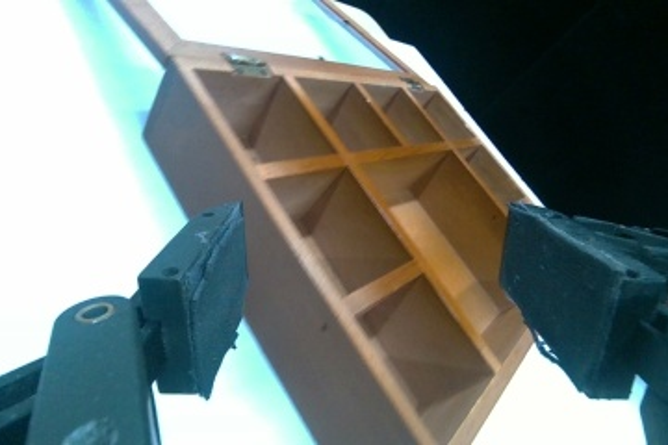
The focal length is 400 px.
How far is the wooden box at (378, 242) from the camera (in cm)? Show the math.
Actual size ~ 20.8 cm
Endpoints: (272, 55), (481, 423)
Size in the image = sqrt((481 - 272)**2 + (423 - 55)**2) = 423 px
Distance = focal length * actual size / size in the image = 400 * 20.8 / 423 = 19.7 cm
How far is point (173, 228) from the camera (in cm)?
18.6
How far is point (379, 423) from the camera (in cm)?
13.9
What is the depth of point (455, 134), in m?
0.36
